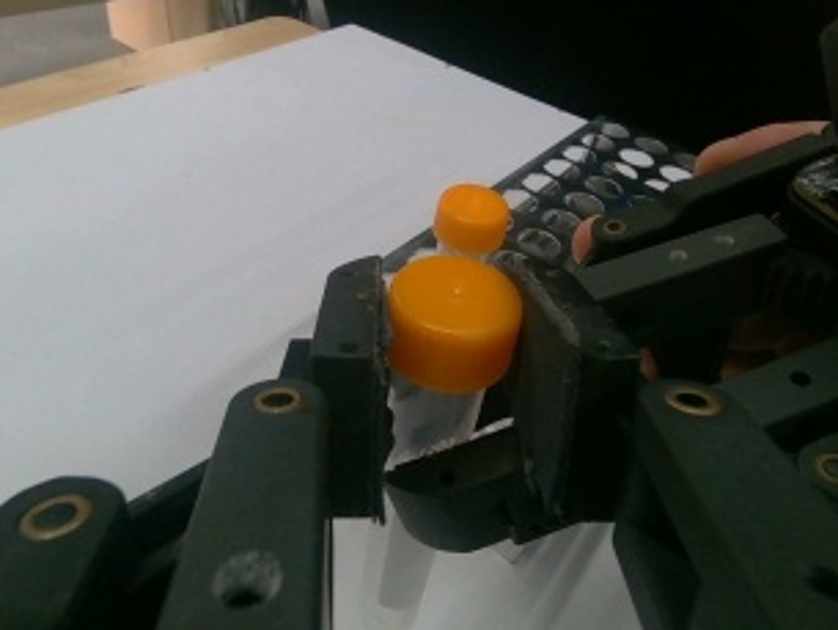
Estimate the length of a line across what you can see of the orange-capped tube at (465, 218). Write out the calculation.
Actual size ≈ 2.0 cm
Edges: (438, 214), (505, 225)
Size in pixels = √((505 - 438)² + (225 - 214)²) = 68 px
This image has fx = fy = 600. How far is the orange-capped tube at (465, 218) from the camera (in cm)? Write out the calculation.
Depth = focal length × actual size / size in pixels = 600 × 2.0 / 68 = 17.6 cm
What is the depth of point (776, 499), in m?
0.054
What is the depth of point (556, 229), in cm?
26.5
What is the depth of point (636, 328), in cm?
13.2
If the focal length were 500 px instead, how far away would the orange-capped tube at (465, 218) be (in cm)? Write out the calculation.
Depth = focal length × actual size / size in pixels = 500 × 2.0 / 68 = 14.7 cm
